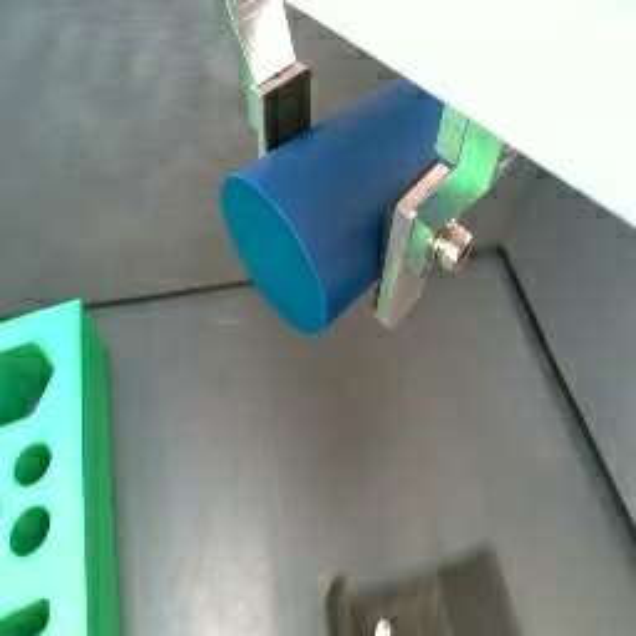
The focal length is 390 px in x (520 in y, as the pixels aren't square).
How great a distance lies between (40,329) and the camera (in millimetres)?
285

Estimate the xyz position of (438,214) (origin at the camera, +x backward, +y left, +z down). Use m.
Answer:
(-0.105, -0.035, -0.022)

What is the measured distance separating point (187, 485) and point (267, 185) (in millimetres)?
224

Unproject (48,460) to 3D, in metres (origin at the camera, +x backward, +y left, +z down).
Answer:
(-0.260, 0.177, 0.071)

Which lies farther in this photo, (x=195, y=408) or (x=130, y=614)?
(x=195, y=408)

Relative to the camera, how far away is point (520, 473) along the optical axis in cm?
29.9

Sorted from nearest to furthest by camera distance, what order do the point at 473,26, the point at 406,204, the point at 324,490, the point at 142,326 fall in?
the point at 473,26
the point at 406,204
the point at 324,490
the point at 142,326

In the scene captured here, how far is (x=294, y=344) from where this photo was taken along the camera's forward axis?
1.129 feet

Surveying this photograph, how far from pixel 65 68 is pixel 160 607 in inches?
12.48

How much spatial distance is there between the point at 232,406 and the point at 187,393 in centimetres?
3.9

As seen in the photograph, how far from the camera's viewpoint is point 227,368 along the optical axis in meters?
0.331

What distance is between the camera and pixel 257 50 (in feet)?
0.439

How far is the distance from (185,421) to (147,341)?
0.070 metres

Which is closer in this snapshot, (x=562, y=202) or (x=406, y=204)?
(x=406, y=204)

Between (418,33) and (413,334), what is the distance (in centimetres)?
28.8

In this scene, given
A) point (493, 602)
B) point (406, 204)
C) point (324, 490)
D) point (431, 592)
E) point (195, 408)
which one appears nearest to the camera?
point (406, 204)

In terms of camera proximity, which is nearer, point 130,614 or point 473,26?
point 473,26

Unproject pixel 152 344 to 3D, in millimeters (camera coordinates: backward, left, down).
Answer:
(-339, 138, 15)

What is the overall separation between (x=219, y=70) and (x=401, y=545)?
1.038ft

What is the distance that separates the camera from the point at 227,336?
1.131 ft

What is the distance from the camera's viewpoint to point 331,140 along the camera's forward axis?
0.130 metres

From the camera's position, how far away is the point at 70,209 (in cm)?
33.2

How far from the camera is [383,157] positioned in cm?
13.0
